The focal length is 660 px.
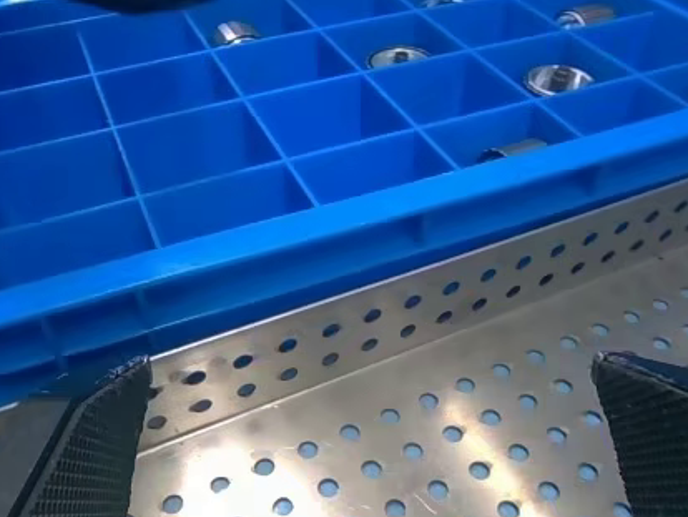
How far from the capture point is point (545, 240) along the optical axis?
236 mm

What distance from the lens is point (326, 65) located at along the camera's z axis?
1.130ft

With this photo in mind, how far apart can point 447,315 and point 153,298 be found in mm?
105

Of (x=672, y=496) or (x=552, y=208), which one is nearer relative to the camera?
(x=672, y=496)

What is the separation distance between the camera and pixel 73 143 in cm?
26.4

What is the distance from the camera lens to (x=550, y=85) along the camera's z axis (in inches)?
12.82

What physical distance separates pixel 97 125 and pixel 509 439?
232mm

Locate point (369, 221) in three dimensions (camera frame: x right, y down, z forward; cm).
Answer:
(0.8, -1.1, 20.5)

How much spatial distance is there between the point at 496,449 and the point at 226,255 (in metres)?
0.11

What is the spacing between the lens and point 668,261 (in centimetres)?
28.1

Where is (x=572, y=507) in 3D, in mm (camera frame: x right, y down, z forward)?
(69, 76, 199)

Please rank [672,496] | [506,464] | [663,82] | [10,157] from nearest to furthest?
[672,496] < [506,464] < [10,157] < [663,82]

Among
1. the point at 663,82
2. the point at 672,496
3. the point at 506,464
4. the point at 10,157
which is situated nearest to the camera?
the point at 672,496

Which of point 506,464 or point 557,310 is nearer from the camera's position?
point 506,464

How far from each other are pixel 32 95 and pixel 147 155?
0.07 metres

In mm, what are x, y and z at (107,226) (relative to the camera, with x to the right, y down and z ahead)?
(-89, -12, 241)

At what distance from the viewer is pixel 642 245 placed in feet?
0.89

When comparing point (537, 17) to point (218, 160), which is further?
point (537, 17)

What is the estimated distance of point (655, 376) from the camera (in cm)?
9.0

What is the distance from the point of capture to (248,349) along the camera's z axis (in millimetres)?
198

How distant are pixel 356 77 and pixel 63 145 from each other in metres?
0.13

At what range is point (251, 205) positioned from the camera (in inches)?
10.34

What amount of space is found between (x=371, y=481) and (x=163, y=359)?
7.5 centimetres
